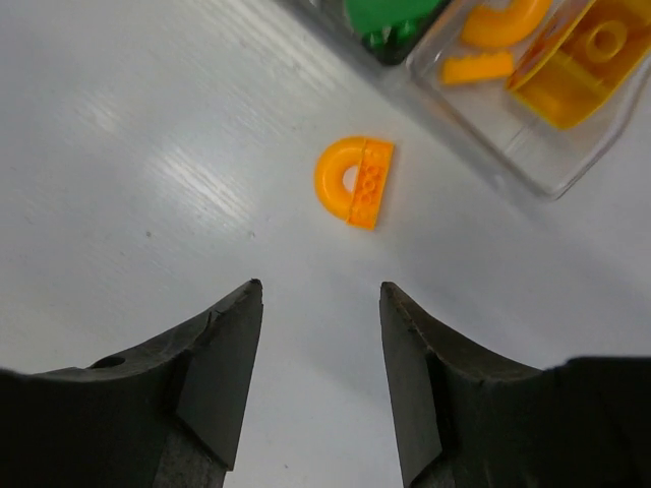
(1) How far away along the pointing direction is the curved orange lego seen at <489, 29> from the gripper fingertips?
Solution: Roughly 4.6 in.
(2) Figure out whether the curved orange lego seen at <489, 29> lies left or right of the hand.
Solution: Right.
